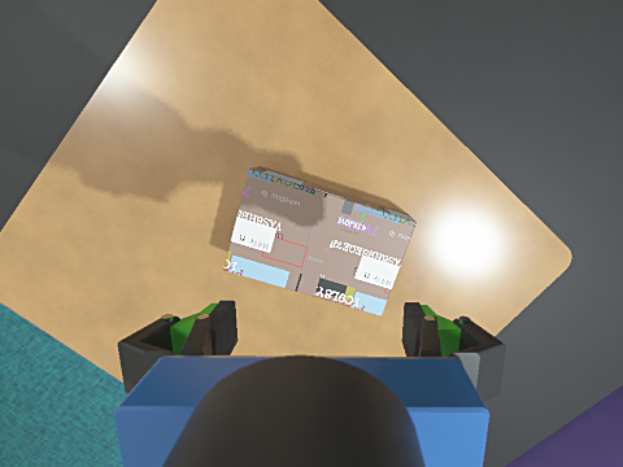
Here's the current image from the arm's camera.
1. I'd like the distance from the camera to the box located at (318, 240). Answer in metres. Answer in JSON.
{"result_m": 0.284}
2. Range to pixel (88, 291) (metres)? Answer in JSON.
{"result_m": 0.356}
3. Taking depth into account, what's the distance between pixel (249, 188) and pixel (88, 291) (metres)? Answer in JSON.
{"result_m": 0.195}
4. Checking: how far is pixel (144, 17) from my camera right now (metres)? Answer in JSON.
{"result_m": 0.299}
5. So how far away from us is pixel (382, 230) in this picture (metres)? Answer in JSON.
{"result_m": 0.277}
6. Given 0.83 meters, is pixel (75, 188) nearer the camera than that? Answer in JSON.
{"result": true}
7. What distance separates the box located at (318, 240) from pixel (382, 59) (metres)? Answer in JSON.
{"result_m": 0.155}
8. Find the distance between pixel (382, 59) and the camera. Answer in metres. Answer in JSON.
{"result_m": 0.288}
